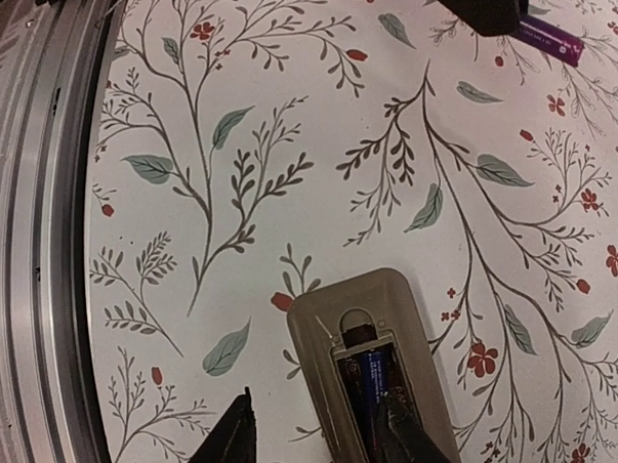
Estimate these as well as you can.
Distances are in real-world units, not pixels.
Operator: What's the length of the vector from the spot at x=85, y=258 to the spot at x=403, y=443? Reply in plain English.
Robot: 17.0 centimetres
Operator: How much distance separates the camera from the spot at x=180, y=400? Reply in plain English.
Robot: Around 13.9 centimetres.
Operator: From the camera's point of view, which is nearer: the spot at x=71, y=225 or the spot at x=216, y=349? Reply in plain English.
Robot: The spot at x=216, y=349, it seems.
Operator: I need to know: is the spot at x=122, y=185 over 30 centimetres from the camera?
Robot: Nope
